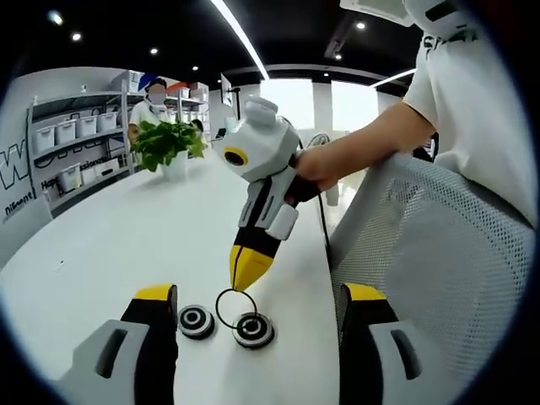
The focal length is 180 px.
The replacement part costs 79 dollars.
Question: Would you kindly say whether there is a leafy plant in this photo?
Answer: Yes, there is.

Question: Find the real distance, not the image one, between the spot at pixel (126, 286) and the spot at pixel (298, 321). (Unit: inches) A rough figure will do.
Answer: 10 inches

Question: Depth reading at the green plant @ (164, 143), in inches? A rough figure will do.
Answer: 26 inches

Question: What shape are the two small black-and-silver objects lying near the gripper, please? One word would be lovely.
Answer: Round

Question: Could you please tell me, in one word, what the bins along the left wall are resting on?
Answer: Shelves

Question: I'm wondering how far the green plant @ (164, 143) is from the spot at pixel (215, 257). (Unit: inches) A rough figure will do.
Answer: 25 inches

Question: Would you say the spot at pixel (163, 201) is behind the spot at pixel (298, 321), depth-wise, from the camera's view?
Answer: Yes

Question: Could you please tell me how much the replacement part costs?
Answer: The replacement part costs 79 dollars.

